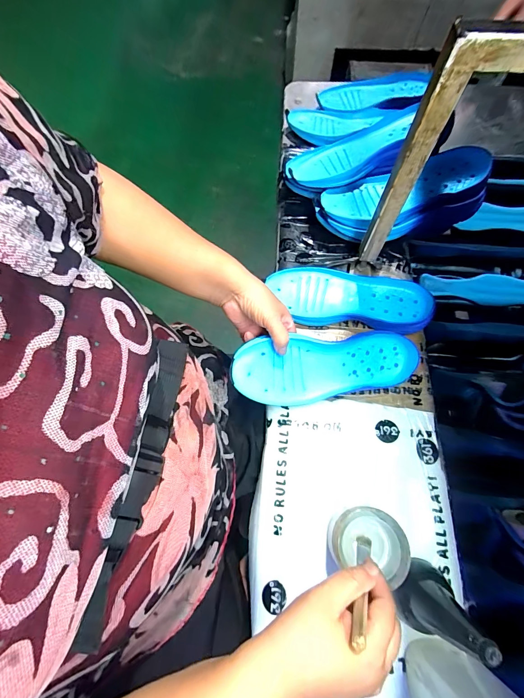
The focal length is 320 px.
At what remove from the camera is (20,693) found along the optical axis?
0.549ft

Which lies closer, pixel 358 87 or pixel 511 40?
pixel 511 40

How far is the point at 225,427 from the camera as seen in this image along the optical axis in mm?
452

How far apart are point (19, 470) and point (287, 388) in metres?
0.324

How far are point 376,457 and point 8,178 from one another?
471 mm

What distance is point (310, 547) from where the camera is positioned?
1.327 feet

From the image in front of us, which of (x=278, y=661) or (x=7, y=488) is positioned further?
(x=278, y=661)

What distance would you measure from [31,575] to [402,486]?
41.5 centimetres

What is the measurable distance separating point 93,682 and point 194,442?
282 mm

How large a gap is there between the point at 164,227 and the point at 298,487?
37.2 centimetres

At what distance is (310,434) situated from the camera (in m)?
0.458

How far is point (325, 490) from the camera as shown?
431mm

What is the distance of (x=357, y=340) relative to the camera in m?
0.454

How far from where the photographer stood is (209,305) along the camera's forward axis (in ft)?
2.693

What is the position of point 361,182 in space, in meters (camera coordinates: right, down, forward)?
(0.173, -0.289, 0.556)

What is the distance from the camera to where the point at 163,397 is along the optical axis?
30.2cm

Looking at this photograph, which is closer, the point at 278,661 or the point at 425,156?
the point at 278,661

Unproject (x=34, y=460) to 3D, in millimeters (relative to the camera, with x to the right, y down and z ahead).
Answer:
(-115, 56, 162)

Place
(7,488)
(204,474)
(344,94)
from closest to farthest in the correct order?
(7,488) < (204,474) < (344,94)

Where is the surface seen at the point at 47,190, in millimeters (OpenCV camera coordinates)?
(-129, -96, 194)

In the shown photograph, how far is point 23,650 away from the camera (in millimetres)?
162

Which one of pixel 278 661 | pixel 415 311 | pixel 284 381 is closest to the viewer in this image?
pixel 278 661

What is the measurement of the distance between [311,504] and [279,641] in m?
0.182
